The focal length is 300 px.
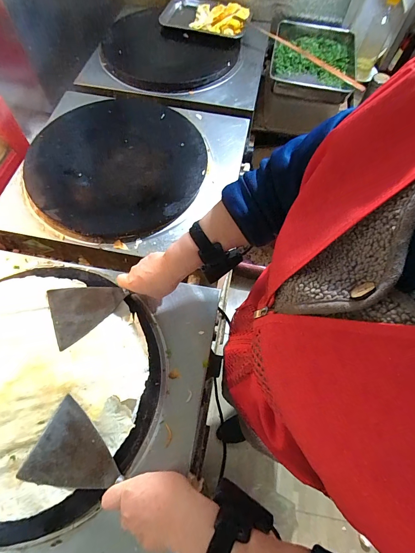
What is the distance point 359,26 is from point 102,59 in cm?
75.6

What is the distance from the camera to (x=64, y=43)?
32.42 inches

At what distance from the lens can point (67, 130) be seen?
68.0 cm

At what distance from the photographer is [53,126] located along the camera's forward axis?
68.5 centimetres

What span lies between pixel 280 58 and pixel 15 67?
0.740 meters

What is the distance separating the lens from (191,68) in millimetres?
791

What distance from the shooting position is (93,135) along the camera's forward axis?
0.679 m

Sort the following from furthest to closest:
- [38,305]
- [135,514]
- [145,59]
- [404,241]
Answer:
1. [145,59]
2. [38,305]
3. [135,514]
4. [404,241]

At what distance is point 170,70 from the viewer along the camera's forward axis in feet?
2.563

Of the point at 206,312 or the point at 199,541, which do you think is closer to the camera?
the point at 199,541

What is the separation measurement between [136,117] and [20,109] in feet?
1.205

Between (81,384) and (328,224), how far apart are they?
40.3 cm

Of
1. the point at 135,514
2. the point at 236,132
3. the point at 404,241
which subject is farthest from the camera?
the point at 236,132

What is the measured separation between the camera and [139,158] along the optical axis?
2.177 ft

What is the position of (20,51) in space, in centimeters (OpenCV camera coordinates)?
(-48.5, -58.2, 77.0)

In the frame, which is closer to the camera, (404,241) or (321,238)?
(404,241)

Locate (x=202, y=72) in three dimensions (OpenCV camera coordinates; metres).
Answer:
(-0.013, -0.540, 0.789)

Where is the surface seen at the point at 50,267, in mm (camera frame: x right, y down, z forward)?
(-302, -18, 574)

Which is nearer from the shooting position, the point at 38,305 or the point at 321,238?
the point at 321,238

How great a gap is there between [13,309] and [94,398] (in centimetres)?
21.0

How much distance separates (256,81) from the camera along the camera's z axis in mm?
815

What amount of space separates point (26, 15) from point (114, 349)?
0.846m

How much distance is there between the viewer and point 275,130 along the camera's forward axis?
2.997 feet
